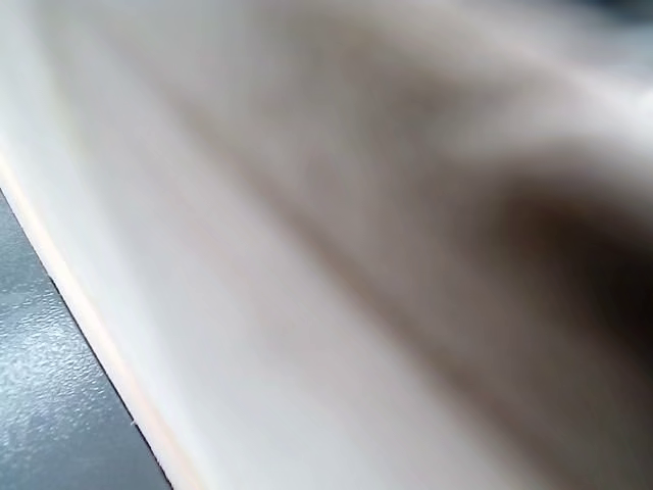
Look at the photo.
Operator: Give me the depth of the surface at (566, 359).
Robot: About 13.2 centimetres
Operator: distance from camera to the surface at (456, 111)?
Robot: About 14.7 centimetres
Operator: how far away is the surface at (524, 198) from the camera in this shot
Robot: About 14.1 centimetres
Operator: In this picture, how far from the camera is the surface at (546, 163)?
Robot: About 14.1 centimetres
Operator: How far back from the lens is the surface at (557, 342)?
Robot: About 13.4 centimetres
Operator: From the camera, how far is the surface at (553, 371)?
Robot: About 13.1 centimetres
Operator: How distant is the surface at (553, 371) from the surface at (524, 198)?
Robot: About 7.4 centimetres
Operator: Determine the distance from the surface at (557, 342) to the surface at (566, 359).
Robot: About 0.7 centimetres
